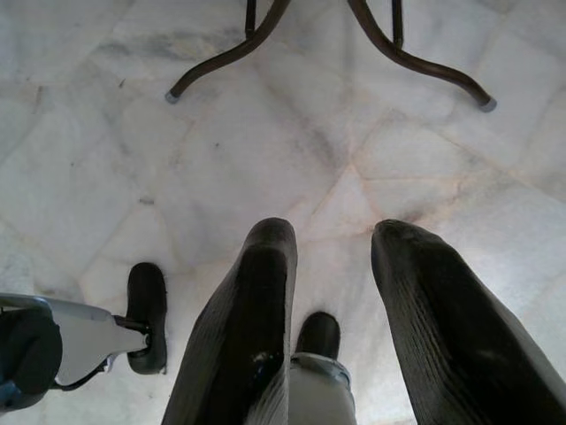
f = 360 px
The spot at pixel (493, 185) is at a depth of 669 millimeters.
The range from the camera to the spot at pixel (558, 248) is 633 millimeters.
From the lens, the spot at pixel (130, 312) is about 653 millimeters away.
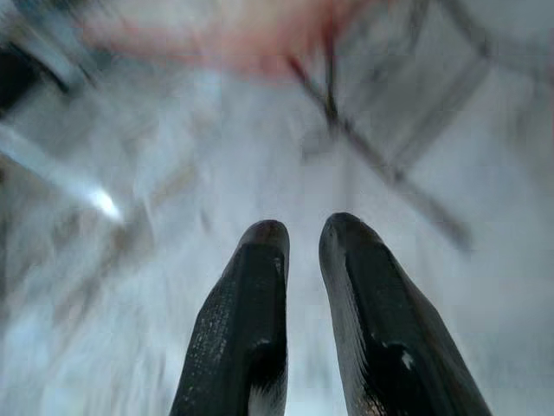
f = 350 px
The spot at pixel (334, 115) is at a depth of 1046 millimeters.
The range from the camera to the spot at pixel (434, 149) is 1003 millimeters.
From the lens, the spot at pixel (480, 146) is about 947 millimeters away.
